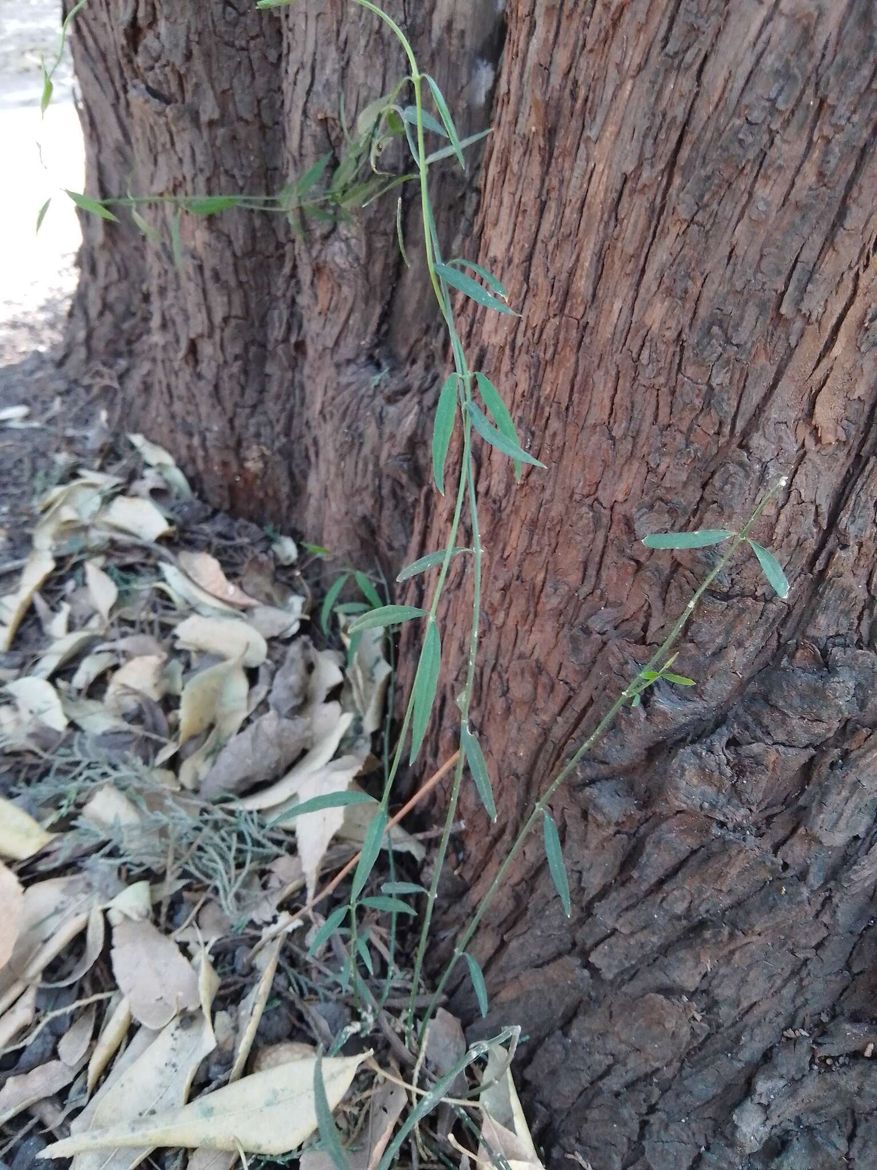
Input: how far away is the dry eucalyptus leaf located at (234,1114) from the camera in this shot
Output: Roughly 465 mm.
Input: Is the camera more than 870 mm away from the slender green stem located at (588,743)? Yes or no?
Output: No.
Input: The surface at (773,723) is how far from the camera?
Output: Depth: 433 mm.
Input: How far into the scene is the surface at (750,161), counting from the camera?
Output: The surface at (750,161) sits about 374 mm away.
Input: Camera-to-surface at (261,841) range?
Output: Somewhere near 552 mm.
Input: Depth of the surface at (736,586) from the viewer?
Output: The camera is 422 mm from the surface at (736,586).
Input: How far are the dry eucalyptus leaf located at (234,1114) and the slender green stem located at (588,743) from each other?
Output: Around 191 mm, point to point.
